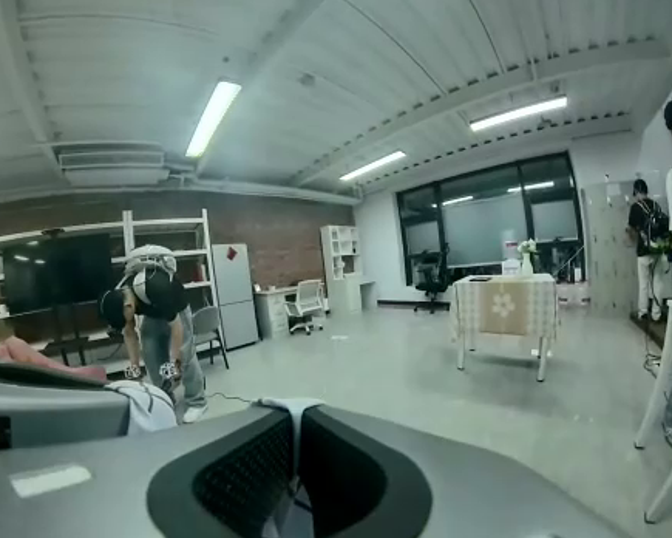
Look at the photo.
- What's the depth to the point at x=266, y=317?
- 3.00 m
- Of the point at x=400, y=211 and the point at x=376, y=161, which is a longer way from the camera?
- the point at x=400, y=211
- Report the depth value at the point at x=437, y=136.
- 2.85 m
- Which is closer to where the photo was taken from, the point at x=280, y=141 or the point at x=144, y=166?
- the point at x=144, y=166
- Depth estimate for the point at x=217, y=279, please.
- 2.45 m
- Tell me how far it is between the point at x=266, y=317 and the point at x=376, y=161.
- 2.54 m
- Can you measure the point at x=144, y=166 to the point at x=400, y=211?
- 4.01 m
